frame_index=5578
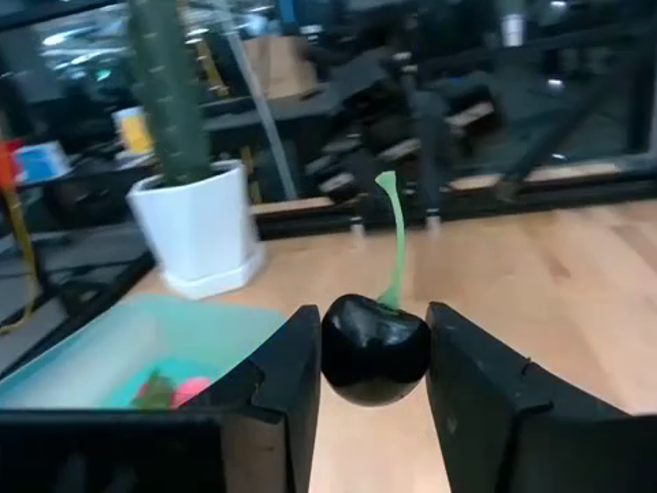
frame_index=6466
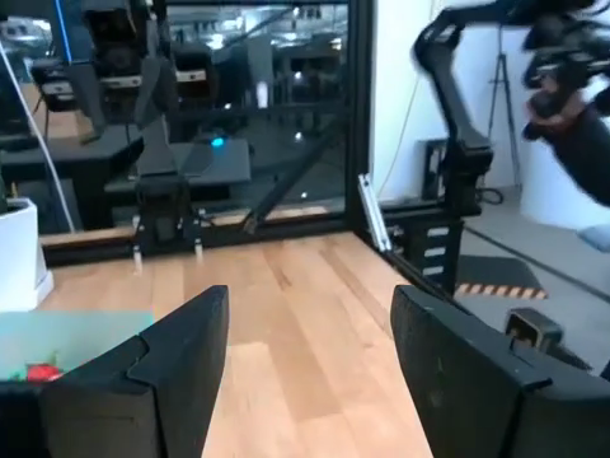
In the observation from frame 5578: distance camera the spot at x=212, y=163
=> It's 55.0 centimeters away.
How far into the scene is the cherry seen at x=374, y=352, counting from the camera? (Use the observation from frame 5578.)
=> 9.2 centimeters or so.
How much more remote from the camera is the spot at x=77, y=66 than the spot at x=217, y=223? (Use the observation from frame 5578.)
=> 272.7 centimeters farther.
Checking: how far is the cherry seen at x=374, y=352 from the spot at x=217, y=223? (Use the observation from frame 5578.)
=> Best guess: 46.1 centimeters.
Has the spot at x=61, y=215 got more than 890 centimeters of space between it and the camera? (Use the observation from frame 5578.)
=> no
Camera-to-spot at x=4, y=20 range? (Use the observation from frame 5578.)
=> It's 313.0 centimeters away.
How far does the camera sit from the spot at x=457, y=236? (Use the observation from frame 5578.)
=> Estimated at 58.9 centimeters.
